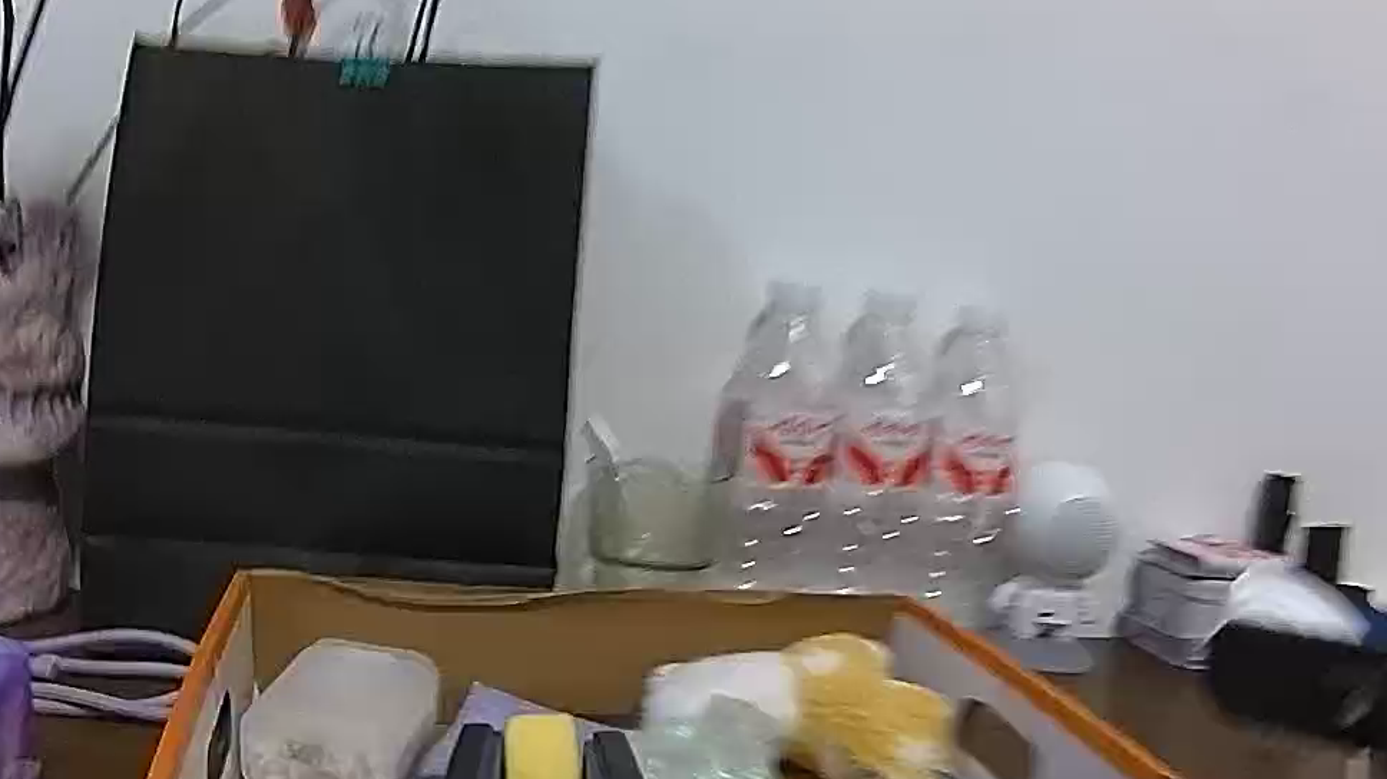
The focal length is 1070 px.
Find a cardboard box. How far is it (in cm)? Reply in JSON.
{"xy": [1072, 743], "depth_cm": 37.1}
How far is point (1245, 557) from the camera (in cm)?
65.1
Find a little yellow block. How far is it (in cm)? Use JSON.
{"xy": [540, 766], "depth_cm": 12.5}
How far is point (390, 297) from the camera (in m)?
0.53
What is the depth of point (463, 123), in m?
0.52
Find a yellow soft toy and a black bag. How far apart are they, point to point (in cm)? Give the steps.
Yellow soft toy: at (867, 706), depth ~ 43.7 cm
Black bag: at (337, 320), depth ~ 52.9 cm
Difference across the image ~ 30.1 cm
Depth difference = 52.9 - 43.7 = 9.2 cm
Straight-line distance = sqrt(difference across the image**2 + depth difference**2) = sqrt(30.1**2 + 9.2**2) = 31.5 cm
